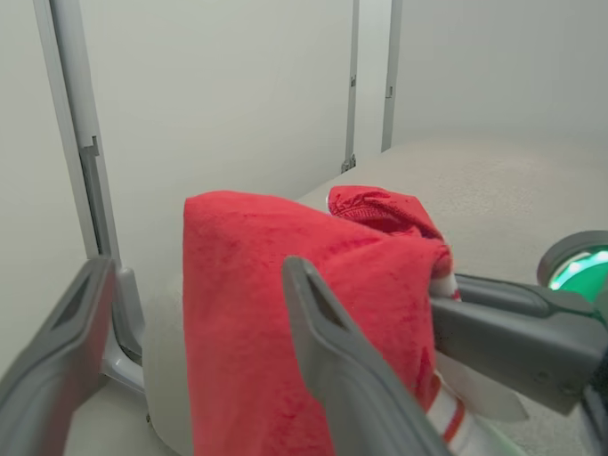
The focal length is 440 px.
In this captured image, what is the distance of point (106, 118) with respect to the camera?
0.70 m

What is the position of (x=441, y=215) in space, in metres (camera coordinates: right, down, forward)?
(0.195, -0.017, 0.689)

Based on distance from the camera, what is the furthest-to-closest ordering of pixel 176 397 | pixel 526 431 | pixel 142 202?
1. pixel 142 202
2. pixel 176 397
3. pixel 526 431

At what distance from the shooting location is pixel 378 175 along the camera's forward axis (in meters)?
0.89

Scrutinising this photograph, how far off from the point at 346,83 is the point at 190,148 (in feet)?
2.54

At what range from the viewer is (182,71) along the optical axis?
32.78 inches

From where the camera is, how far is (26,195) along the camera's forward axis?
1.942 feet

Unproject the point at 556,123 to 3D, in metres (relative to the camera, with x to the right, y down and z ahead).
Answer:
(0.616, -0.259, 1.221)

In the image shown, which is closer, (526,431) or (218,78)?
(526,431)

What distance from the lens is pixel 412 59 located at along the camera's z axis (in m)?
1.32

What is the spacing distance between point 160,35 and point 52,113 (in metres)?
0.27

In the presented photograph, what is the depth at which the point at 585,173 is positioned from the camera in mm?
915

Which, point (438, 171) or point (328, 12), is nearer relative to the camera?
point (438, 171)

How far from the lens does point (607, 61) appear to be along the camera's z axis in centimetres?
113.4

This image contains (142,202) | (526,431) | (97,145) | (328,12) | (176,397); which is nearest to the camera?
(526,431)

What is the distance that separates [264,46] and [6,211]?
72.8cm

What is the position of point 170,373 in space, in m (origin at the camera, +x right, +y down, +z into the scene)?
(-0.169, 0.187, 0.531)

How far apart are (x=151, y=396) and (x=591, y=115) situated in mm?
1189

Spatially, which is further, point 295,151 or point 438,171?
point 295,151

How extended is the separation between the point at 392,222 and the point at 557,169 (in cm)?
62.0

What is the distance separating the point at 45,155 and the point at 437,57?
107.2 cm

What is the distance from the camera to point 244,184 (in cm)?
110.3

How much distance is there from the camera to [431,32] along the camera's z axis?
4.174 feet
